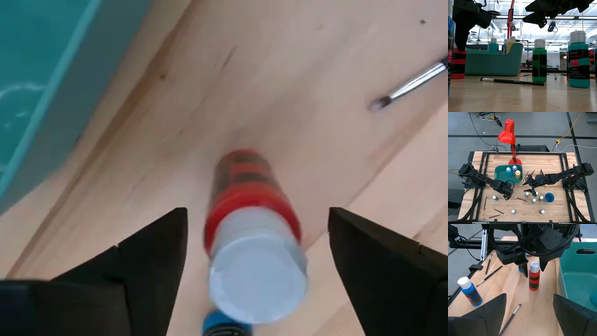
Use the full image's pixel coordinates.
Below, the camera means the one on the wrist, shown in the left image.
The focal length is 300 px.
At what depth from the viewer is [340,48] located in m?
0.15

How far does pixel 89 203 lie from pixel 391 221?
0.593 feet

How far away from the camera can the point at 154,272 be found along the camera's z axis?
0.245 feet

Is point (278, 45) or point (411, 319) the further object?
point (278, 45)

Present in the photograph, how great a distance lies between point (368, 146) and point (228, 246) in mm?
124

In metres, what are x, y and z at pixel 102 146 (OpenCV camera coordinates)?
(-0.068, -0.012, 0.170)

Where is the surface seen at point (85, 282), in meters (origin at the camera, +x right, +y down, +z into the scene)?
(-0.027, 0.022, 0.060)

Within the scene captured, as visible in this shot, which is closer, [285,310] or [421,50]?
[285,310]

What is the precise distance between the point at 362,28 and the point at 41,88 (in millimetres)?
170

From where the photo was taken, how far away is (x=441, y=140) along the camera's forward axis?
0.544 ft

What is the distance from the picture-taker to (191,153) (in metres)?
0.17

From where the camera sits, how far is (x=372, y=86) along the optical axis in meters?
0.16

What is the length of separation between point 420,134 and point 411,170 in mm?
21

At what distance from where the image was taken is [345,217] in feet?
0.30

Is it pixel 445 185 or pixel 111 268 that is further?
pixel 445 185

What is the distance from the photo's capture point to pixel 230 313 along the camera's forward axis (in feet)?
0.27

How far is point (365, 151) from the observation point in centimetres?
16.8
